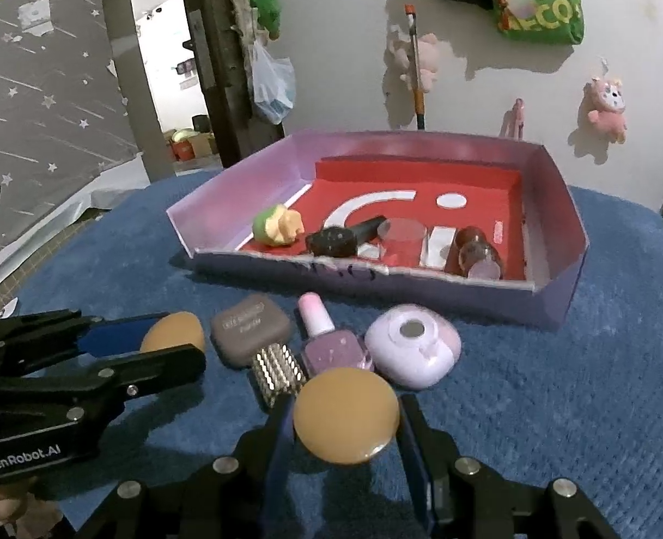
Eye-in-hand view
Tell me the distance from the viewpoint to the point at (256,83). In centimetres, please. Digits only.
92.7

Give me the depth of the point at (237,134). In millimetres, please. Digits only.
844

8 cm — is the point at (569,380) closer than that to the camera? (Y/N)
N.

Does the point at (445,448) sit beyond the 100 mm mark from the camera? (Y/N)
N.

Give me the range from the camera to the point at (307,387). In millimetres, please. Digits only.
116

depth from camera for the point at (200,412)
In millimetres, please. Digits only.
177

